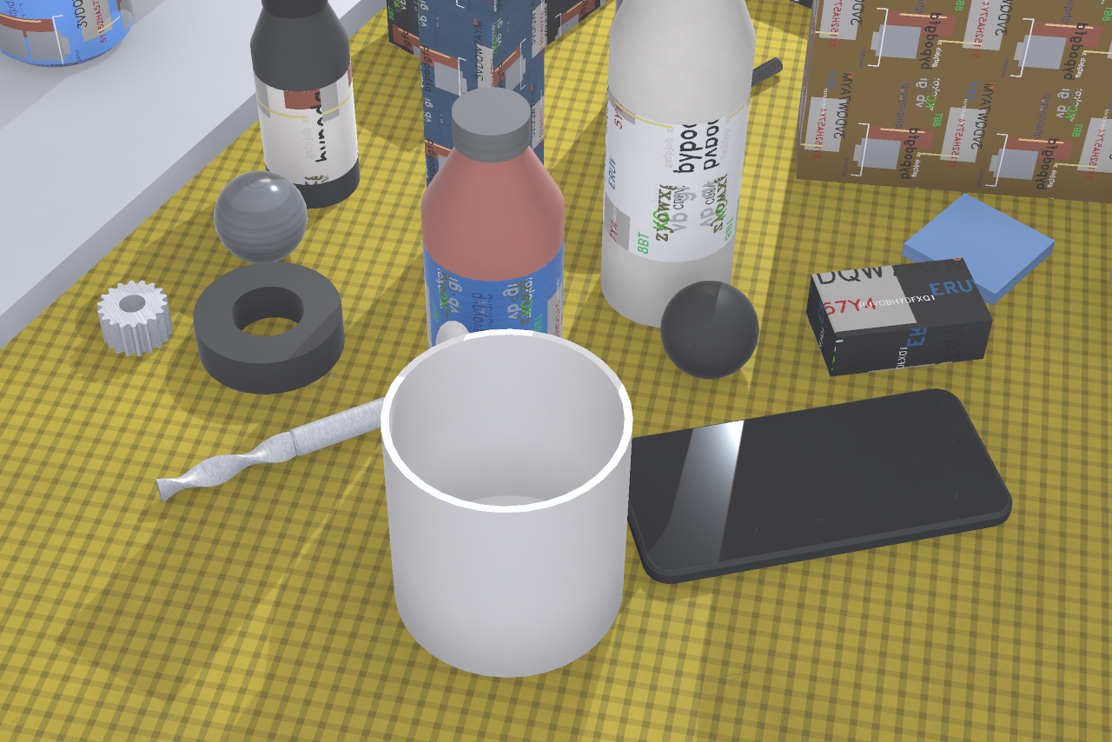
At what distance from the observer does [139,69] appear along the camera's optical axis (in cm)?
94.8

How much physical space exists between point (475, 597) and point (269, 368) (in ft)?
0.581

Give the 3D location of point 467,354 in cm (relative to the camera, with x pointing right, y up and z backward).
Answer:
(-3.3, 0.6, -70.3)

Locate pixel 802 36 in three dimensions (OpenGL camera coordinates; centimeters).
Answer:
(13.2, 18.0, -100.2)

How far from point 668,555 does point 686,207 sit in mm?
153

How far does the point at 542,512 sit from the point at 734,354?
0.597 feet

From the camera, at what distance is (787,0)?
102.6cm

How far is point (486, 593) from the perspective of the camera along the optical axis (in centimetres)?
67.1

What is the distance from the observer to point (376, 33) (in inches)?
39.37

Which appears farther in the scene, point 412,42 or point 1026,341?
point 412,42

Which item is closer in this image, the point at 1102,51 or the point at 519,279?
the point at 519,279

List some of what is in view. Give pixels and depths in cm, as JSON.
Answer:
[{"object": "mug", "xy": [506, 452], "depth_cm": 74.6}, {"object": "gear", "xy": [135, 318], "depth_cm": 81.7}]

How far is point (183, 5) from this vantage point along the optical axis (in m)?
0.988

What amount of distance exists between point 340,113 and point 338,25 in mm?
42

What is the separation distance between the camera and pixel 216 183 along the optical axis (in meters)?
0.910

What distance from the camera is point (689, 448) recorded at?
77.9cm

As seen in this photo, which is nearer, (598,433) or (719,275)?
(598,433)

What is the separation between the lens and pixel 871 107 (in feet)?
2.889
